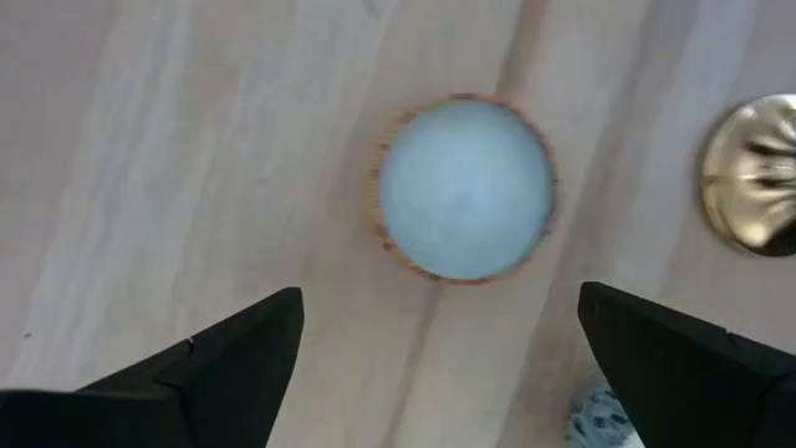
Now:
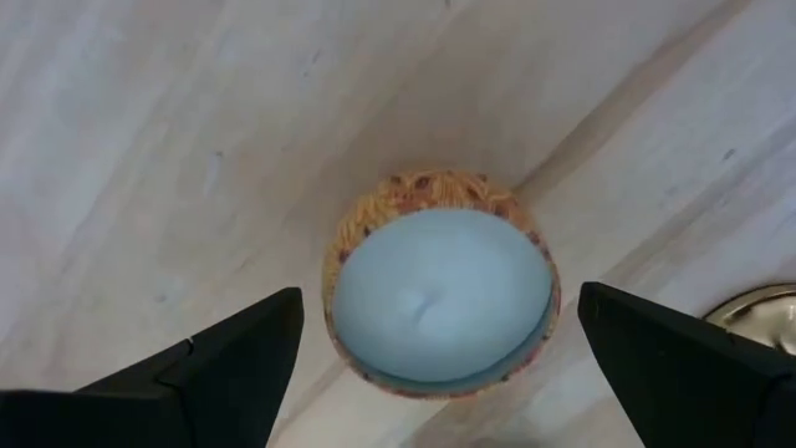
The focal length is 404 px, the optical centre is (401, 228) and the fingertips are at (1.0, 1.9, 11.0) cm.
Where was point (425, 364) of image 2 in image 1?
[477, 262]
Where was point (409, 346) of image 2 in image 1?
[458, 252]
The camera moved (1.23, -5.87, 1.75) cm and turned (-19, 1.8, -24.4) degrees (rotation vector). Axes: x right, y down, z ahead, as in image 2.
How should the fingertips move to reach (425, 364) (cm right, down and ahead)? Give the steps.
Same point in image 1: (477, 262)
Lens distortion: small
Corrected for the turn = (477, 262) rotated by (19, -1.8, 24.4) degrees = (473, 157)
Parallax in y = 157 - 364 = -207 px
Pixels from centre = 157 - 228 = -71 px
Depth = (focal length * move down - pixels from centre * move ahead) / parallax = (404 * (-5.87) - (-71) * 1.75) / (-207) = (-2371.48 - (-124.25)) / (-207) = -2247.23 / (-207) = 10.9 cm
Right of the camera = (x - centre x) * depth / focal length = (425 - 401) * 10.9 / 404 = 0.6 cm
Down from the camera = (y - centre y) * depth / focal length = (364 - 228) * 10.9 / 404 = 3.7 cm
Offset = (right, down, depth) - fingertips = (0.6, 3.7, 10.9) - (1.0, 1.9, 11.0) = (-0.4, 1.8, -0.1) cm
Would the fingertips close on that exact spot? maybe
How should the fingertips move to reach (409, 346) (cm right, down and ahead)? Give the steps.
Same point in image 1: (458, 252)
Lens distortion: small
Corrected for the turn = (458, 252) rotated by (19, -1.8, 24.4) degrees = (460, 139)
Parallax in y = 139 - 346 = -207 px
Pixels from centre = 139 - 228 = -89 px
Depth = (focal length * move down - pixels from centre * move ahead) / parallax = (404 * (-5.87) - (-89) * 1.75) / (-207) = (-2371.48 - (-155.75)) / (-207) = -2215.73 / (-207) = 10.7 cm
Right of the camera = (x - centre x) * depth / focal length = (409 - 401) * 10.7 / 404 = 0.2 cm
Down from the camera = (y - centre y) * depth / focal length = (346 - 228) * 10.7 / 404 = 3.1 cm
Offset = (right, down, depth) - fingertips = (0.2, 3.1, 10.7) - (1.0, 1.9, 11.0) = (-0.8, 1.2, -0.3) cm
Would the fingertips close on that exact spot? maybe
